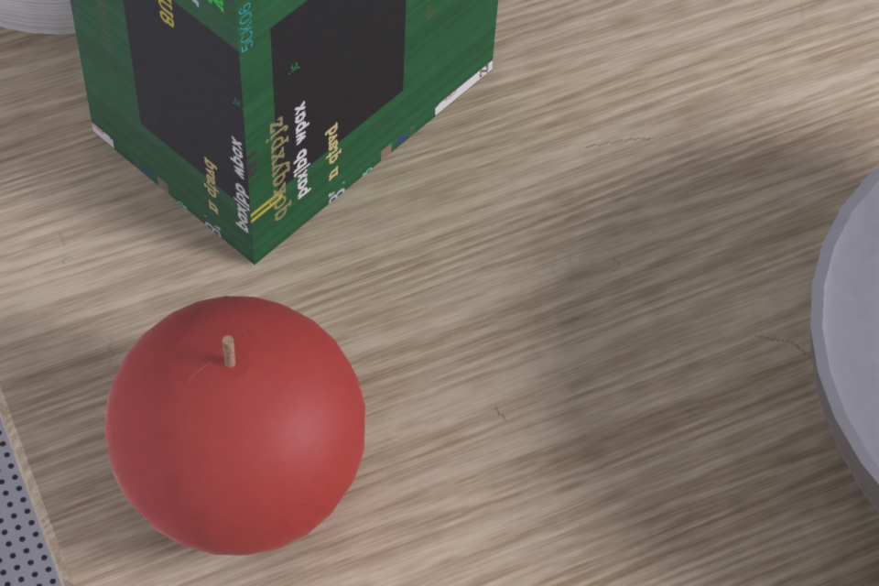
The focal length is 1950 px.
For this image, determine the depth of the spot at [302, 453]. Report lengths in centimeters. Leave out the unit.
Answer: 45.5
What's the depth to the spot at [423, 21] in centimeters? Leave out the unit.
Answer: 53.0
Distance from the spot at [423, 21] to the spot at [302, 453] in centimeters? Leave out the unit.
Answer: 13.7
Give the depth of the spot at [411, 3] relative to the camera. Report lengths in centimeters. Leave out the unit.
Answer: 51.8
